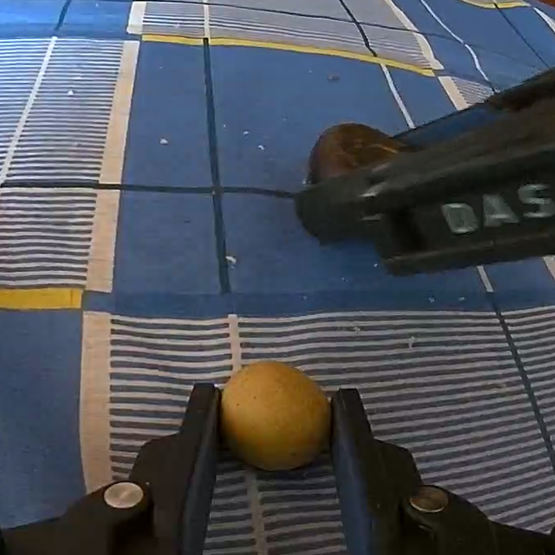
Comparing the blue checked cloth and the small round yellow fruit, the smaller distance from the camera belongs to the small round yellow fruit.
Measured across, the small round yellow fruit comes to 24 mm.
